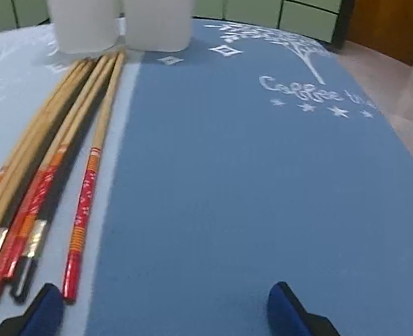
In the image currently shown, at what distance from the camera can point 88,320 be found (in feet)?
0.333

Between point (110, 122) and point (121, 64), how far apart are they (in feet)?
0.273

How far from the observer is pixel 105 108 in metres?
0.200

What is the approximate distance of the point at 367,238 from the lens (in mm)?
147

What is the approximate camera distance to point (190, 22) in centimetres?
27.7

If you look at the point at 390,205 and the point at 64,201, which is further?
the point at 390,205

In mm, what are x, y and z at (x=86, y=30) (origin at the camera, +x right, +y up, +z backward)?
(-113, 141, -263)

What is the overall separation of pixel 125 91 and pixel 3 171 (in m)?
0.110

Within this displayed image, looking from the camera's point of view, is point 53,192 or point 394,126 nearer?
point 53,192

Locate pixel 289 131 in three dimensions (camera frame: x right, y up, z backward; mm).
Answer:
(59, 26, -207)

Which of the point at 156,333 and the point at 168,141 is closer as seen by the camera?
the point at 156,333

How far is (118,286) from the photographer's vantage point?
115mm

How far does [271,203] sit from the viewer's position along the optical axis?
0.517 ft

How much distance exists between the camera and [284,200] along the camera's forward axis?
0.160 m

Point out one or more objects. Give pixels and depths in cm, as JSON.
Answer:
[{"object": "darker blue mat", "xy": [243, 192], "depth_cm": 16.1}]

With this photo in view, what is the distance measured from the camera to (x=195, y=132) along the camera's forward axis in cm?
19.3

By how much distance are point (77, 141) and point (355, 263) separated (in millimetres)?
173

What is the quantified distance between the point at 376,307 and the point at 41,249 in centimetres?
16.2
